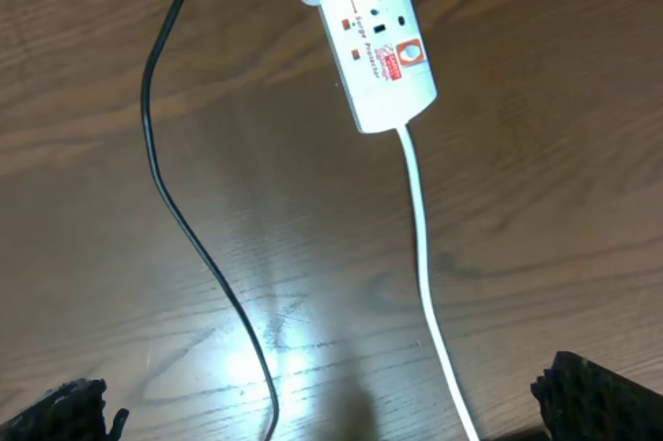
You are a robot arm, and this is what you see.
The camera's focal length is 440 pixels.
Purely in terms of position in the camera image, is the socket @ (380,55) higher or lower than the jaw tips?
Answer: Higher.
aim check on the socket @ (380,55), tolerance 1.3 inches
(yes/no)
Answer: No.
